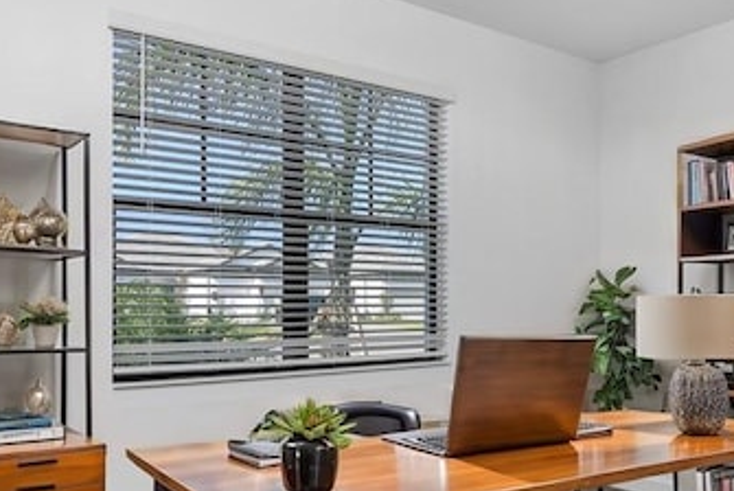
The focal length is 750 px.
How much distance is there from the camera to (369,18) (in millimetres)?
4106

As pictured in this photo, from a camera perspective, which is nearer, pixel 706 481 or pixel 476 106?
pixel 706 481

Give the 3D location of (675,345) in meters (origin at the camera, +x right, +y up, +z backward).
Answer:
(0.96, -0.31, -2.25)

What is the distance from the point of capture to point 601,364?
4.52 metres

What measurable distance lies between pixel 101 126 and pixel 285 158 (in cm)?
89

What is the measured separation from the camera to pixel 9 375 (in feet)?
9.55

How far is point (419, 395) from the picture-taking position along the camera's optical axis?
4128 mm

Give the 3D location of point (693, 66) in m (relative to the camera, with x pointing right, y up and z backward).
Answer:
(2.00, 1.09, -4.53)

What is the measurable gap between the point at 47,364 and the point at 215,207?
3.35 ft

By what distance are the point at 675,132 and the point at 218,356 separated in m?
3.09

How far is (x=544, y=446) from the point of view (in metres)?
2.08

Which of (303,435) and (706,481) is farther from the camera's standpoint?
(706,481)

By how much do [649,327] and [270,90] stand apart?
2228mm

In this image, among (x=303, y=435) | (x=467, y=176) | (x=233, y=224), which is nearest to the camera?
(x=303, y=435)

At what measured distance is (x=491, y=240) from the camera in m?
4.50

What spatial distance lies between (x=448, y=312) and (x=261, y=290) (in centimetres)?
117

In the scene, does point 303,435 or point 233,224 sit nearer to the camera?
point 303,435

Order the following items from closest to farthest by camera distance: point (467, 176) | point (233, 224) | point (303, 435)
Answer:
point (303, 435)
point (233, 224)
point (467, 176)

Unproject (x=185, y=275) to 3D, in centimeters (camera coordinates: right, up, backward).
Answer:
(-82, -14, -345)

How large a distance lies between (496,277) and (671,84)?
1.65 m

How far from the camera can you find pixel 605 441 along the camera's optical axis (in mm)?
2163

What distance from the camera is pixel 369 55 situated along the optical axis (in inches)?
161

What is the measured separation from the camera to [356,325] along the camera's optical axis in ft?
13.0
